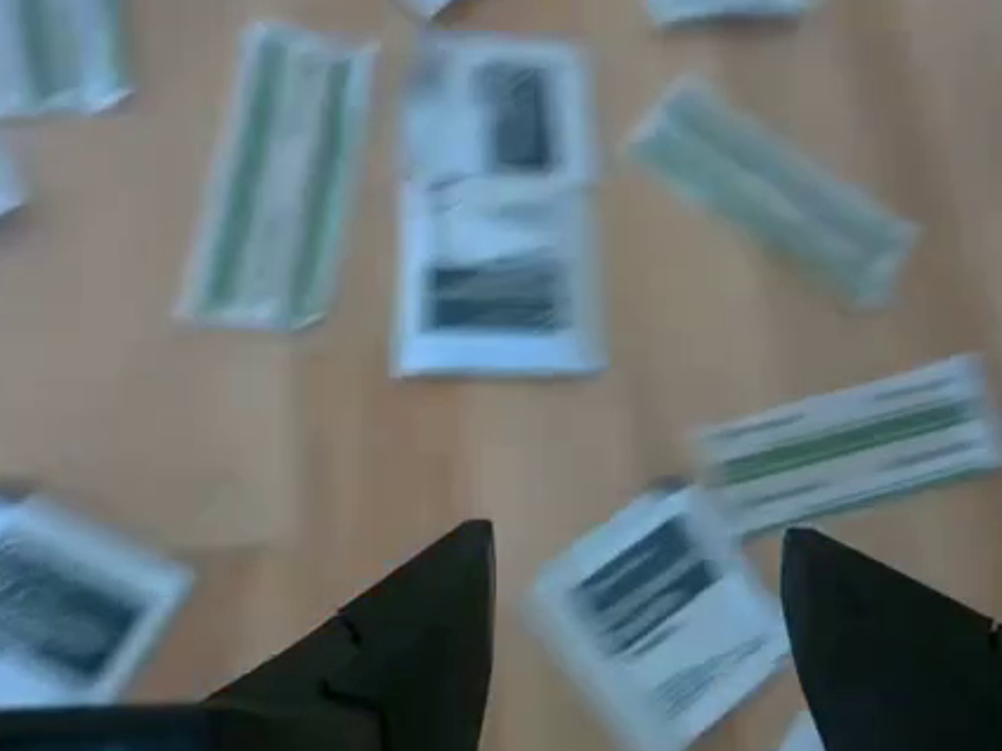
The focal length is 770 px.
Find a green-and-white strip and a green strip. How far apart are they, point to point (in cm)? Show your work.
Green-and-white strip: pixel (265, 263), depth: about 19.8 cm
Green strip: pixel (920, 421), depth: about 22.7 cm
Offset across the image: about 18.7 cm
Depth offset = 22.7 - 19.8 = 2.9 cm
Total distance = sqrt(offset across the image^2 + depth offset^2) = sqrt(18.7^2 + 2.9^2) = 18.9 cm
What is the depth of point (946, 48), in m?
0.27
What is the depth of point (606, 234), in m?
0.22
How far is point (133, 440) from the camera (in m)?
0.18
